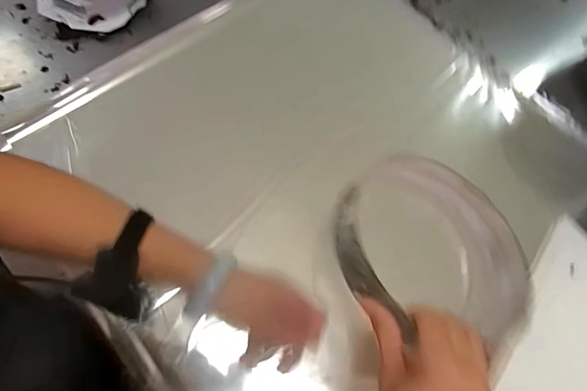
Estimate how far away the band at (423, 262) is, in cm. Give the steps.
Endpoints: (350, 184), (519, 331)
Actual span: about 21.7 cm
Span in pixels = sqrt((519 - 350)^2 + (331 - 184)^2) = 224 px
Focal length: about 430 px
Depth = focal length * actual span / span in pixels = 430 * 21.7 / 224 = 41.7 cm
